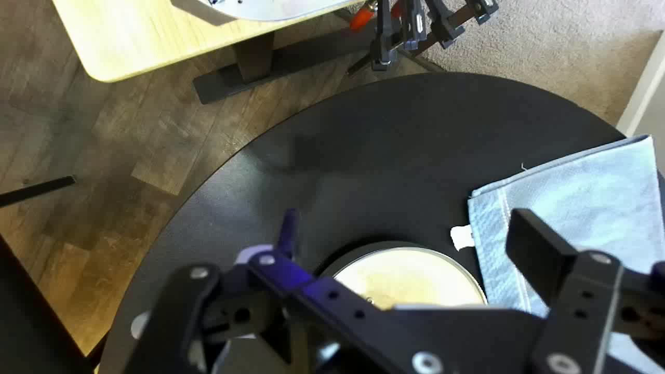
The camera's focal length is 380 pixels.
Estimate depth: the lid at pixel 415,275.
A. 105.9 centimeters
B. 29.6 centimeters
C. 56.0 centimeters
C
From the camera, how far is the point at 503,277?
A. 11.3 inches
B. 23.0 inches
B
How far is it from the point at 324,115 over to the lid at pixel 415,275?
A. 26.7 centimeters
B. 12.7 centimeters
A
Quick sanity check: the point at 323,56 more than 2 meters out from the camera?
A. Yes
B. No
B
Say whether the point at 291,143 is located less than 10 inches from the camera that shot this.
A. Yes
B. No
B
